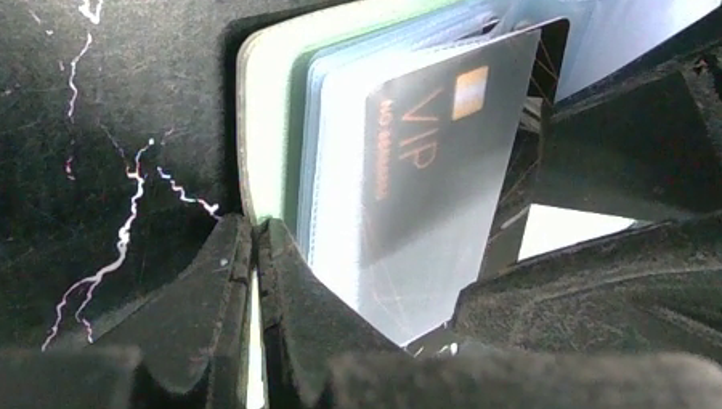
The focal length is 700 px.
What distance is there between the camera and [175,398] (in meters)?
0.043

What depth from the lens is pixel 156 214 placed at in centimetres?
13.2

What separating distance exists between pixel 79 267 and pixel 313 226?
0.158 ft

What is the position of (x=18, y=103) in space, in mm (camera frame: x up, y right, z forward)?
(16, -54, 101)

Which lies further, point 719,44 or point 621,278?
point 719,44

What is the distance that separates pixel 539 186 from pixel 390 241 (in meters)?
0.045

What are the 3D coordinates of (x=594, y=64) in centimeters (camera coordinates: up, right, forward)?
(3.6, 5.8, 18.3)

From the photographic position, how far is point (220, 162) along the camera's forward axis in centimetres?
13.5

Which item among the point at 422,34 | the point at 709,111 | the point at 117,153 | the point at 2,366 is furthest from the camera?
the point at 709,111

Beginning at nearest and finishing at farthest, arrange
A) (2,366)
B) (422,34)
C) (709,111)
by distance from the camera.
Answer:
(2,366) < (422,34) < (709,111)

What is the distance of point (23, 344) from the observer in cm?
12.8

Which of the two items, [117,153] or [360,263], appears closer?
[117,153]

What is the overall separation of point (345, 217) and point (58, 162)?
6.2 cm

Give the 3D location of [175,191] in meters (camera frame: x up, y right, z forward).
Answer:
(0.002, -0.036, 0.132)

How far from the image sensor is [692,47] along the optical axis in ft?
0.517

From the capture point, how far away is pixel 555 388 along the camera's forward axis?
0.035 metres

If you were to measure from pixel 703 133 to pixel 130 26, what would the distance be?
0.426 feet

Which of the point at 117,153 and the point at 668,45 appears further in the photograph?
the point at 668,45

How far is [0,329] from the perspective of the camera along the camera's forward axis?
0.123m

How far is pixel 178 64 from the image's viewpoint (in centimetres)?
11.7

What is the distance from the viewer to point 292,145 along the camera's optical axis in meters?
0.137

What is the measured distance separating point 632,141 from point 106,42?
12.4 centimetres

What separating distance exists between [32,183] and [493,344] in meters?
0.097
